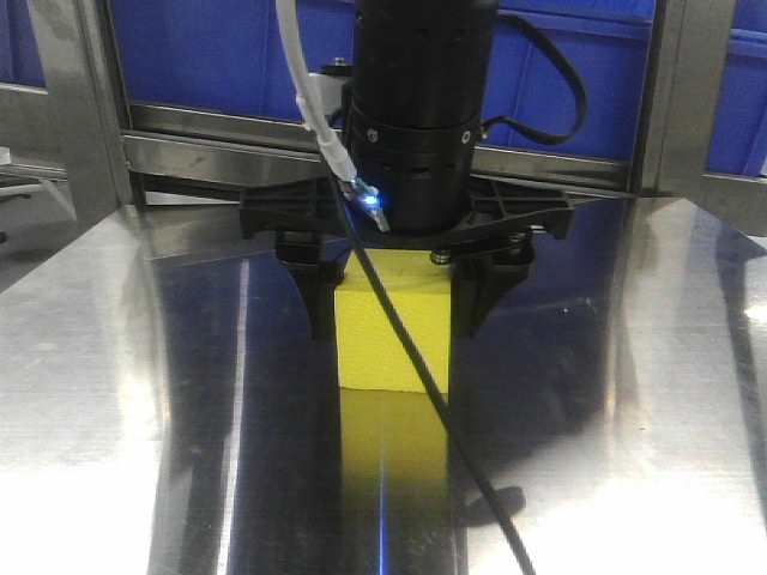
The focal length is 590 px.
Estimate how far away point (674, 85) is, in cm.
61.4
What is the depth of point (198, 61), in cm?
70.1
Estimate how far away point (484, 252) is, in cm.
28.6
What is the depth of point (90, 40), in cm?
59.8
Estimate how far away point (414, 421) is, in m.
0.327
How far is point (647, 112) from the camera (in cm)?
65.5
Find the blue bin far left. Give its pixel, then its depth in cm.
(20, 58), 69.9 cm
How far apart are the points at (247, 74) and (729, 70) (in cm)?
56.6
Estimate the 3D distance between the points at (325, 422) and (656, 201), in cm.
48.9
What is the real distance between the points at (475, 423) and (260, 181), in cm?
41.0
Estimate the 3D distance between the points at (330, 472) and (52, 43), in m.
0.525
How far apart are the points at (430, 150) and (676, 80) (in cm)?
49.1
